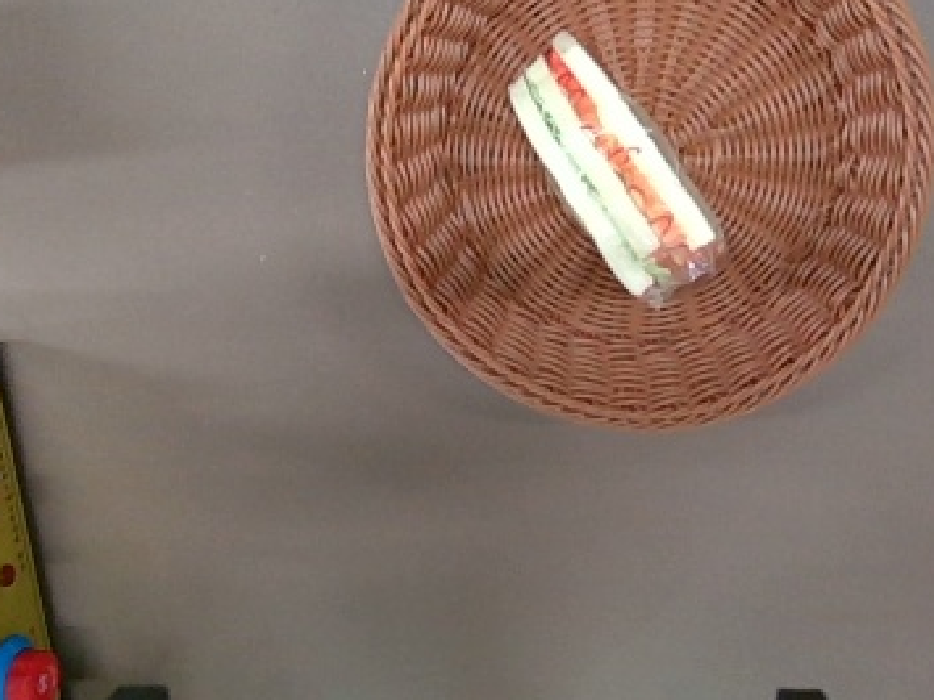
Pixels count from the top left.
If told to leave out the wider object, which of the sandwich or the round reddish-brown basket at <472, 288> would you keep? Answer: the sandwich
Would the sandwich overhang the gripper more than the round reddish-brown basket at <472, 288> does? Answer: no
Would a gripper entering from the right border of the photo reach the sandwich sooner than one entering from the left border? Answer: yes
Is the strip of image to the left of the sandwich narrower than the strip to its right? Answer: no
